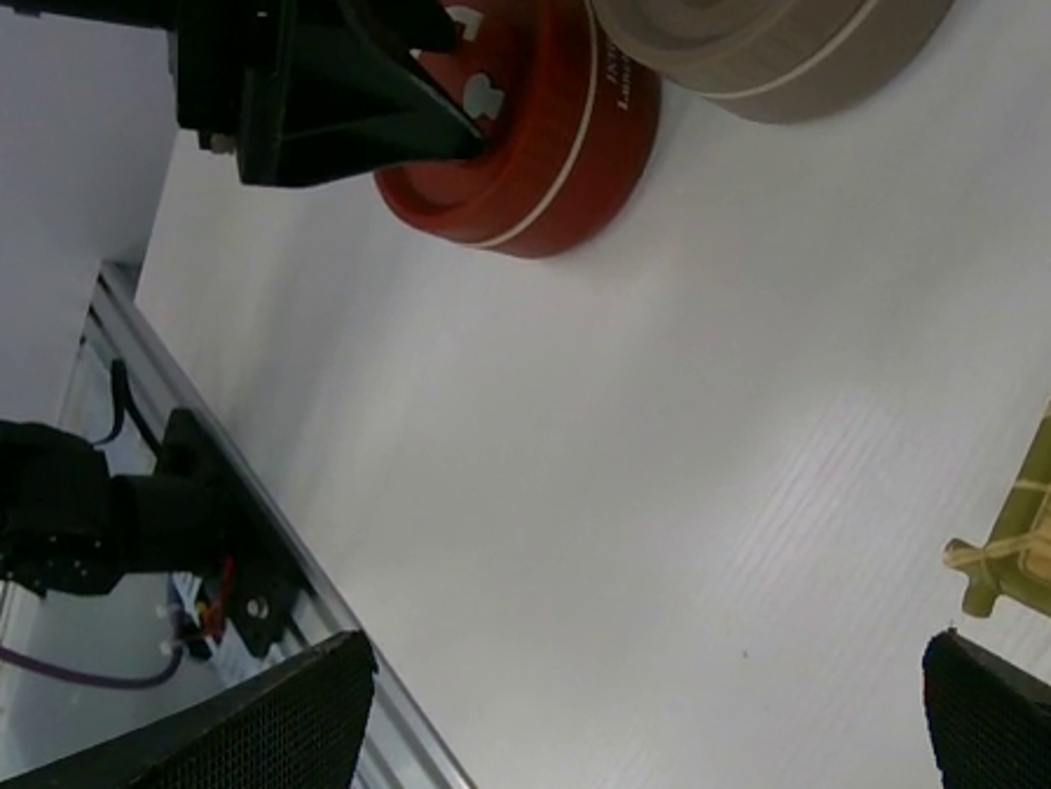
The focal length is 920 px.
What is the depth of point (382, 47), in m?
0.277
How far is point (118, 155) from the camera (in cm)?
71.0
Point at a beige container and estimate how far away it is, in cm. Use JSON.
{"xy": [782, 36], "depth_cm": 26.5}
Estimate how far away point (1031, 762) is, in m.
0.109
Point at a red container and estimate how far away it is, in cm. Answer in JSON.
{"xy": [562, 106], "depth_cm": 33.4}
